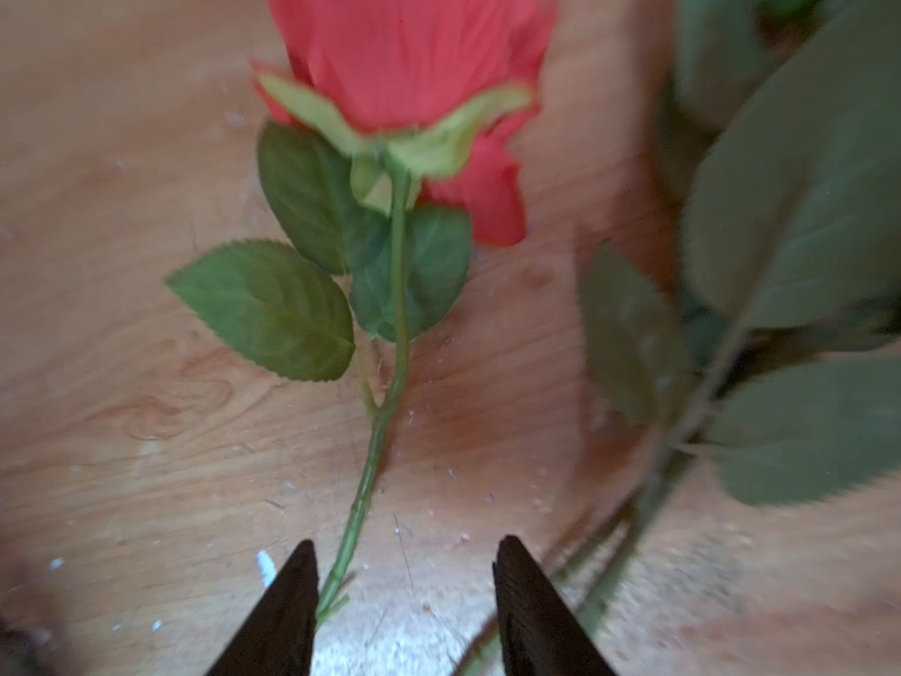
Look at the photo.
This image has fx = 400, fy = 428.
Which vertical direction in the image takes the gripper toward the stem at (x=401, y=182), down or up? Up
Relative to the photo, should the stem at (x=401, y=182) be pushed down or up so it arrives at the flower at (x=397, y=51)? Up
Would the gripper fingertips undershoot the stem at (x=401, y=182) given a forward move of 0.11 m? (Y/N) N
